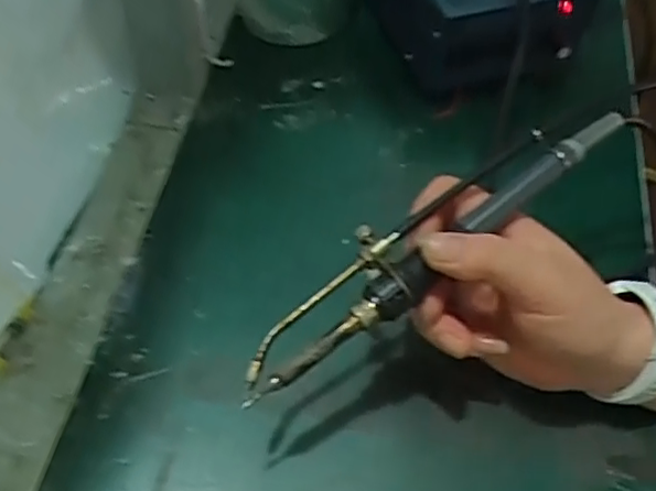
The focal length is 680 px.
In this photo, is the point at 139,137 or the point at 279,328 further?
the point at 139,137

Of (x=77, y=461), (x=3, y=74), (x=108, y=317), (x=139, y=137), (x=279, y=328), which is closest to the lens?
(x=279, y=328)

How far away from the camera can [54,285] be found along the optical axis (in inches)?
14.98

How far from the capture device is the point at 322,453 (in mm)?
337

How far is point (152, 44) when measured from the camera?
437mm

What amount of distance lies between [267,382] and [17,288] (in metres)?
0.168

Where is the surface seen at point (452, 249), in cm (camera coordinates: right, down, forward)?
(5.2, 0.2, 29.1)

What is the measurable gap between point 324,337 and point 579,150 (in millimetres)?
146

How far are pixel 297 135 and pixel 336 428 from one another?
0.204 m

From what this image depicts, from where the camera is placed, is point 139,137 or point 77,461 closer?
point 77,461

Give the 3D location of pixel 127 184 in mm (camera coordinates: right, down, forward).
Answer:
(-125, -38, 419)

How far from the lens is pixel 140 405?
34.2cm

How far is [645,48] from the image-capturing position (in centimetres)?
57.9

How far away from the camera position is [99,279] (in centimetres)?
38.2

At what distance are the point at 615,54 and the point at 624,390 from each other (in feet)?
0.909

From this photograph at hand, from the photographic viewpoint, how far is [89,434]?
13.19 inches

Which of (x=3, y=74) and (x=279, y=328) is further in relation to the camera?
(x=3, y=74)

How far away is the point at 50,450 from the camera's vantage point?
0.328 m

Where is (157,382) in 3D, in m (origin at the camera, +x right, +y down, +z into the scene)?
(-0.089, 0.071, 0.351)

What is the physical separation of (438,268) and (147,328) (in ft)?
0.546

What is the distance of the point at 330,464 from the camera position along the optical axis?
33.5 cm

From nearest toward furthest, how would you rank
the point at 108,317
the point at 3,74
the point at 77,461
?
the point at 77,461 → the point at 108,317 → the point at 3,74

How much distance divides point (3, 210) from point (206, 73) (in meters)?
0.164
